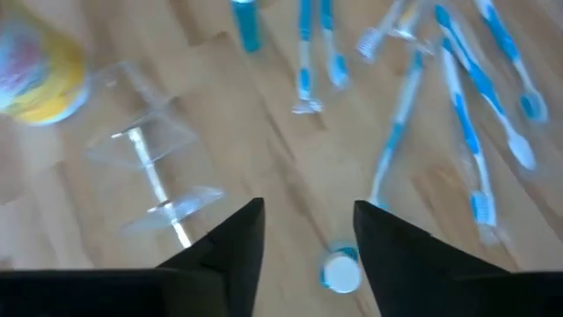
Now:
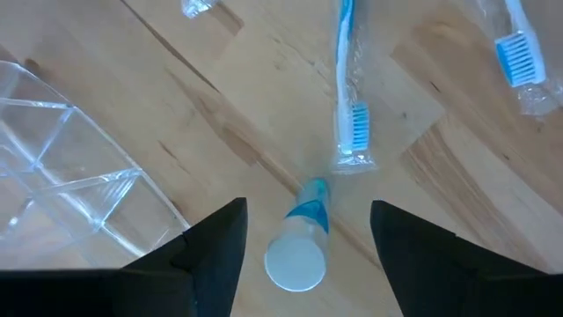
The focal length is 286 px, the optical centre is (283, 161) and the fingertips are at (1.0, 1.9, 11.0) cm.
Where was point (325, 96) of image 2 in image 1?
[364, 193]
